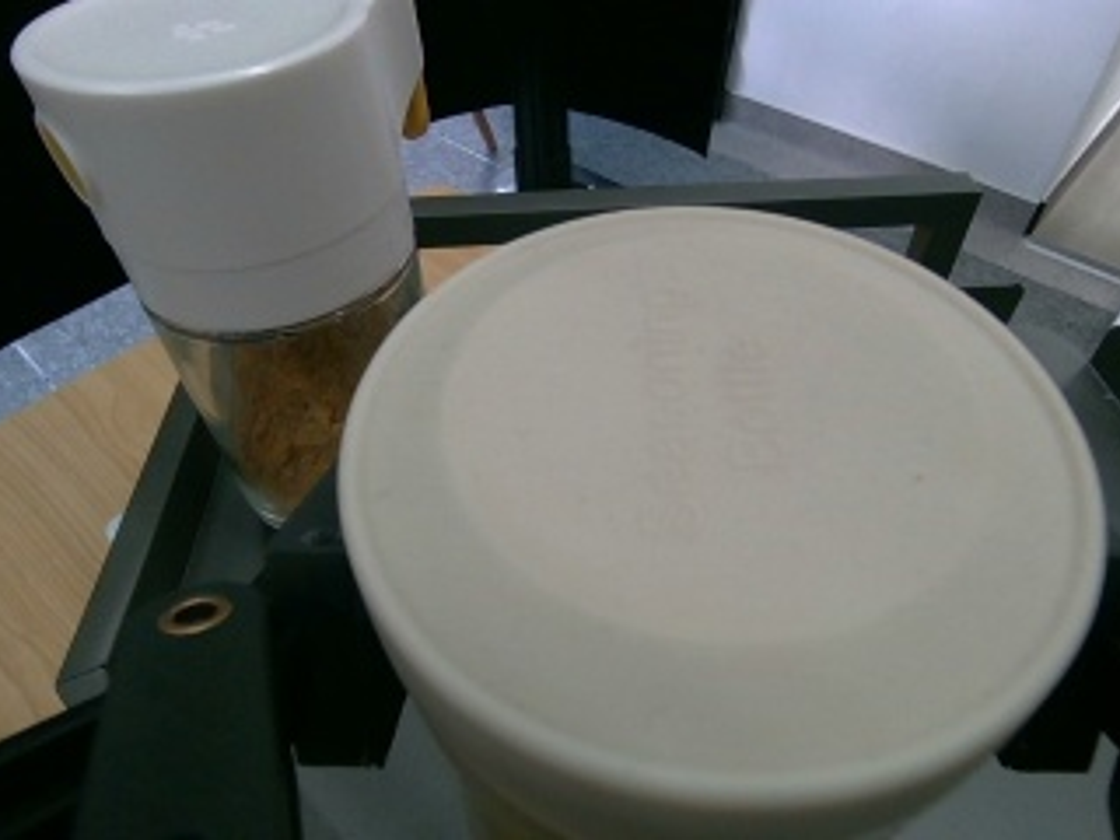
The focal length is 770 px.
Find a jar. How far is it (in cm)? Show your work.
Pixel: (719, 526)
Endpoints: (341, 523), (1104, 523)
Apparent size = 1104 - 341 = 763 px
Actual size ≈ 6.8 cm
Distance = focal length · actual size / apparent size = 770 · 6.8 / 763 = 6.9 cm
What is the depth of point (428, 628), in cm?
6.0
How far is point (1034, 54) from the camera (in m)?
1.461
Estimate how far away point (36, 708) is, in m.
0.296
